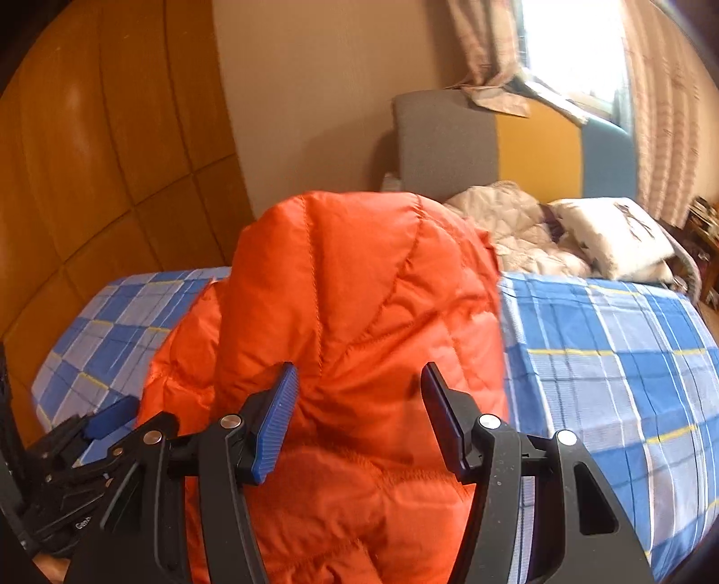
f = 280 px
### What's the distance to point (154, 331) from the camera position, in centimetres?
43.6 centimetres

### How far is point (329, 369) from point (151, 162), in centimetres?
123.8 centimetres

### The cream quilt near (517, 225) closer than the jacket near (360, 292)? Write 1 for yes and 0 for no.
0

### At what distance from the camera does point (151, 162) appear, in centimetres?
79.9 centimetres

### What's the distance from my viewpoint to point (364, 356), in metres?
0.114 metres

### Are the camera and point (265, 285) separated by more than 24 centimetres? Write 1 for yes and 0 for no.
0

